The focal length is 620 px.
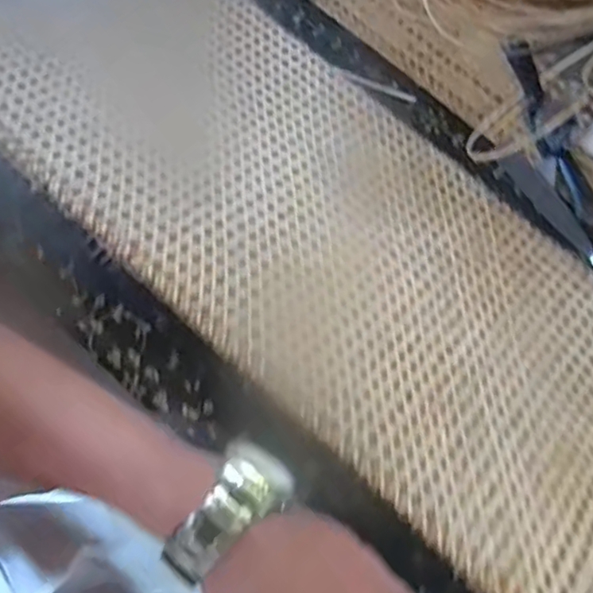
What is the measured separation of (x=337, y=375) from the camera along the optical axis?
0.46 m

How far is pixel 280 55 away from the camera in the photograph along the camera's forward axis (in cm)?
63.7

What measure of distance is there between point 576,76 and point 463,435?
14.88 inches

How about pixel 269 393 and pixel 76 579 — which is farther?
pixel 269 393

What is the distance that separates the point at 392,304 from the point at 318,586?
10.06 inches

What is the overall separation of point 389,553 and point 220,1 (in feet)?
1.81

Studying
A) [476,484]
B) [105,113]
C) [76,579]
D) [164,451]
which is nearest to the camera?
[76,579]

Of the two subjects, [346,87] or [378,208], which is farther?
[346,87]

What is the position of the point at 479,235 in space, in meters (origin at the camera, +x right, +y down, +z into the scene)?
(0.169, -0.055, 0.563)

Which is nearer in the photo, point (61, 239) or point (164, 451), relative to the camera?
point (164, 451)

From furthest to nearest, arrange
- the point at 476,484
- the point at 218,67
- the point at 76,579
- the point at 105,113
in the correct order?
the point at 218,67
the point at 105,113
the point at 476,484
the point at 76,579

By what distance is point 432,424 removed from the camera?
1.478 feet

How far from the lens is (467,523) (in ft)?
1.36

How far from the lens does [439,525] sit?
41.1 centimetres

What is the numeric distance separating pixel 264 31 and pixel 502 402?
43.6 cm

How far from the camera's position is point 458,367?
1.586ft

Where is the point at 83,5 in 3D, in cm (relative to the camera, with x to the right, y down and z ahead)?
(-19.8, -27.3, 61.7)

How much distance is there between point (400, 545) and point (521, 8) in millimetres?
497

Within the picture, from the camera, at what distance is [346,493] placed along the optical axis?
41.8 centimetres

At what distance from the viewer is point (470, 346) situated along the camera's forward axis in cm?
49.6

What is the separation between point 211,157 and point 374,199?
14.5cm

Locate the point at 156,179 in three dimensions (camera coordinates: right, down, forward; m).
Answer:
(-0.112, -0.094, 0.519)

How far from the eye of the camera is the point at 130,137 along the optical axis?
0.54m
